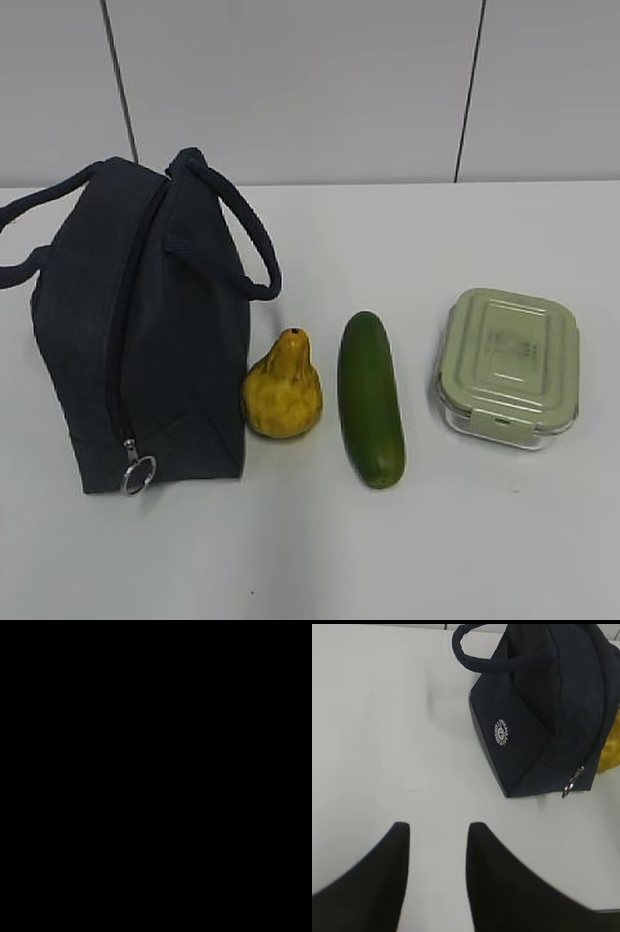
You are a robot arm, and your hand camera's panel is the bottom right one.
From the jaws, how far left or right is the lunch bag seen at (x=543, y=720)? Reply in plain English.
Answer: To be in line with the lunch bag seen at (x=543, y=720), the fingertips should slide 10.9 cm to the right.
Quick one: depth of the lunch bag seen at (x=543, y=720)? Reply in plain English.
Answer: The lunch bag seen at (x=543, y=720) sits 32.8 cm from the camera.
